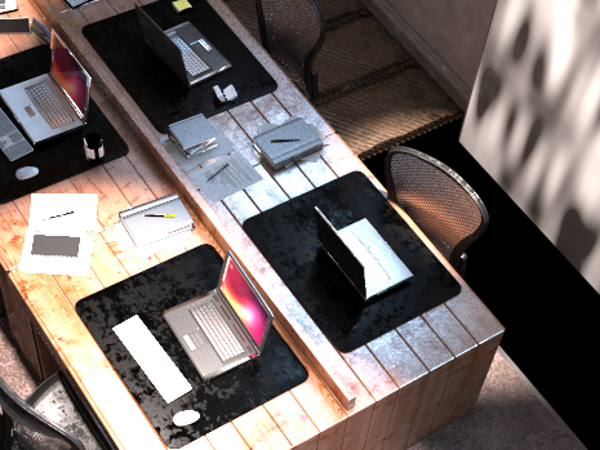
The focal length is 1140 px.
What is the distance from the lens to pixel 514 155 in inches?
245

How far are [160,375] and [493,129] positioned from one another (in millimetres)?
2513

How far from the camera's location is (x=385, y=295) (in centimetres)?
514

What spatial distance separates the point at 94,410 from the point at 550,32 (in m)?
2.80

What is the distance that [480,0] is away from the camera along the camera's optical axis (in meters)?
6.51

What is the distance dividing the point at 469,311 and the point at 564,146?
3.91 feet

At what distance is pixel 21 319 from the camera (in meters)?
5.31

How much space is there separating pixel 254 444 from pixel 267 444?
0.17ft

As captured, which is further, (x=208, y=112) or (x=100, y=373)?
(x=208, y=112)

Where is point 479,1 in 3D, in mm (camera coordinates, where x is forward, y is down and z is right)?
(6527, -1252, 1012)

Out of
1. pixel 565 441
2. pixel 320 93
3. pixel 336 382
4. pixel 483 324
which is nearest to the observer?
pixel 336 382

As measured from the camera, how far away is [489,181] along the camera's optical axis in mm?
6646

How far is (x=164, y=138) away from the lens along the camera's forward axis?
5636 millimetres

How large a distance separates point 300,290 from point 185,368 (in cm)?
65

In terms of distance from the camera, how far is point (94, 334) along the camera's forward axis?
16.1 feet

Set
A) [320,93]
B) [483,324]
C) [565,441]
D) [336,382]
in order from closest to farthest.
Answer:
[336,382] < [483,324] < [565,441] < [320,93]

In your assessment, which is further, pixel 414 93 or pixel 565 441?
pixel 414 93

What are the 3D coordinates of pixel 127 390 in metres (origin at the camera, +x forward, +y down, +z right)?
(4.75, 0.68, -0.71)

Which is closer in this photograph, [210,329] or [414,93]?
[210,329]

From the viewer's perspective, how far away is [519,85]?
19.5ft

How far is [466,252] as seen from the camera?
6.31 metres

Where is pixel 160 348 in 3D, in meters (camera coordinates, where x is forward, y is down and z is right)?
(4.85, 0.52, -0.59)

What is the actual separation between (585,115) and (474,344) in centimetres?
135
